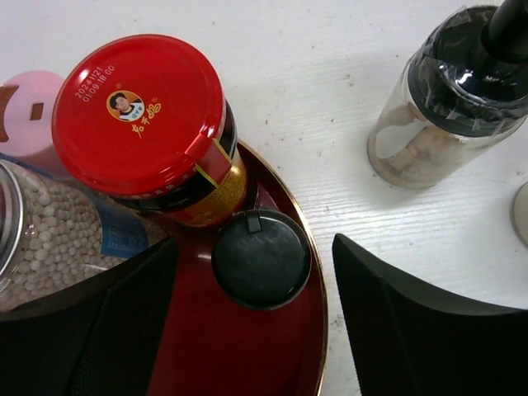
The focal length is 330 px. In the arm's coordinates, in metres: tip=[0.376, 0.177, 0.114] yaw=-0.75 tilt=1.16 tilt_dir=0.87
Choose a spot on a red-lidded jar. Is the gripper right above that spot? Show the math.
Red-lidded jar: pixel (143, 127)
Where the gripper would land: (254, 242)
Error right in the picture ≈ -0.033 m
Error up in the picture ≈ 0.035 m
Picture right, in the arm's axes = (cos(yaw), sin(yaw)) = (cos(-0.75), sin(-0.75)) = (0.732, -0.682)
Picture up, in the arm's axes = (-sin(yaw), cos(yaw)) = (0.682, 0.732)
Move = error right × picture right + error up × picture up = -0.033 × (0.732, -0.682) + 0.035 × (0.682, 0.732) = (0.000, 0.048) m
Target = tip + move = (0.376, 0.177) + (0.000, 0.048) = (0.376, 0.225) m
Length of the move = √(0.000² + 0.048²) = 0.048 m
Lined up (within 0.02 m)? 0.048 ≥ 0.02, so no
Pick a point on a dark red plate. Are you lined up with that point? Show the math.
Dark red plate: pixel (223, 348)
Where the gripper would land: (254, 242)
Error right in the picture ≈ -0.035 m
Error up in the picture ≈ -0.057 m
Picture right, in the arm's axes = (cos(yaw), sin(yaw)) = (cos(-0.75), sin(-0.75)) = (0.732, -0.682)
Picture up, in the arm's axes = (-sin(yaw), cos(yaw)) = (0.682, 0.732)
Move = error right × picture right + error up × picture up = -0.035 × (0.732, -0.682) + (-0.057) × (0.682, 0.732) = (-0.064, -0.018) m
Target = tip + move = (0.376, 0.177) + (-0.064, -0.018) = (0.312, 0.159) m
Length of the move = √((-0.064)² + (-0.018)²) = 0.066 m
Lined up (within 0.02 m)? 0.066 ≥ 0.02, so no
